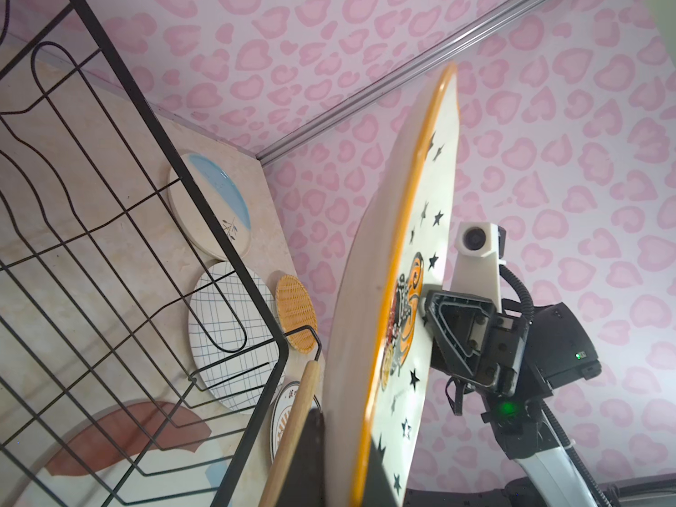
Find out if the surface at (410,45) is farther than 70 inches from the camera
No
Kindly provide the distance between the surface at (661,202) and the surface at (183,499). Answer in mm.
~997 millimeters
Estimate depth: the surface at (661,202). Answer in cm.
~65.9 centimeters
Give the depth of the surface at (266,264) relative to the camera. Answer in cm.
~71.9 centimeters
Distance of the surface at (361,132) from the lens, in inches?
~33.0 inches
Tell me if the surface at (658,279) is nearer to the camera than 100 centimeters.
Yes
